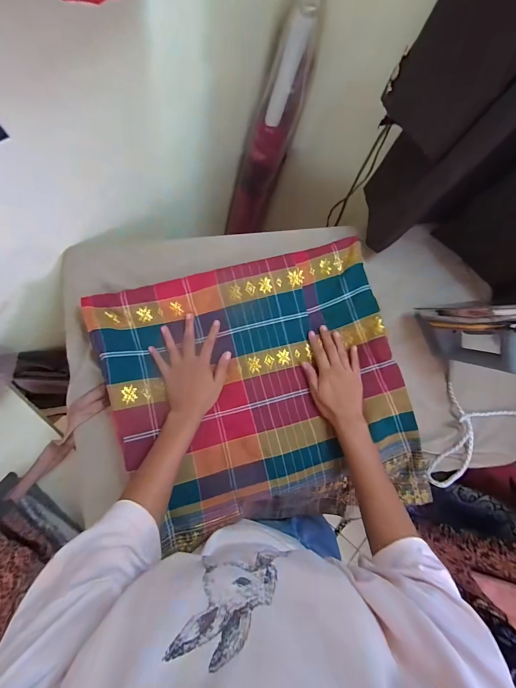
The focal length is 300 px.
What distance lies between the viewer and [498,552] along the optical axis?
525mm

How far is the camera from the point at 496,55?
0.948 feet

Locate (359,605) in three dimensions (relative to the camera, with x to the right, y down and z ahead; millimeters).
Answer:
(84, 217, 249)

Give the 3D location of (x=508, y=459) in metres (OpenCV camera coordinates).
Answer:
(0.435, 0.201, 0.522)

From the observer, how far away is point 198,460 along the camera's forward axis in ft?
1.508

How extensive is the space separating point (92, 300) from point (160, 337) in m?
0.116

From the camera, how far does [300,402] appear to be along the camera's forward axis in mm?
500

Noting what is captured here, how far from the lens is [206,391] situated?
46.0 centimetres

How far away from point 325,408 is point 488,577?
46.2 cm

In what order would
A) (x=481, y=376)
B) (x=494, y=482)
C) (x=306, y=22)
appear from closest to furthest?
(x=306, y=22), (x=481, y=376), (x=494, y=482)

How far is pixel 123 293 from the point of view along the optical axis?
487 millimetres

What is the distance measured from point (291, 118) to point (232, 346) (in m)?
0.478

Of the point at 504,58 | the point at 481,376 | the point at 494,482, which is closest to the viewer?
the point at 504,58

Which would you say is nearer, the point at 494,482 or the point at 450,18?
the point at 450,18

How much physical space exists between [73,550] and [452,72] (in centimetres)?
62.9

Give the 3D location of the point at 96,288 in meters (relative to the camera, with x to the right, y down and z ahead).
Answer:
(-0.272, -0.093, 0.506)

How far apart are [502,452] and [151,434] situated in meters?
0.589

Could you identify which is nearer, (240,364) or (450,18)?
(450,18)

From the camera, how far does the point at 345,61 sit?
552 millimetres

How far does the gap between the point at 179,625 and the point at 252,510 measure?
0.967 feet

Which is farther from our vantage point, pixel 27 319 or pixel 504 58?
pixel 27 319

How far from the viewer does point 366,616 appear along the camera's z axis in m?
0.240

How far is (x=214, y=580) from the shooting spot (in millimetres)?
264
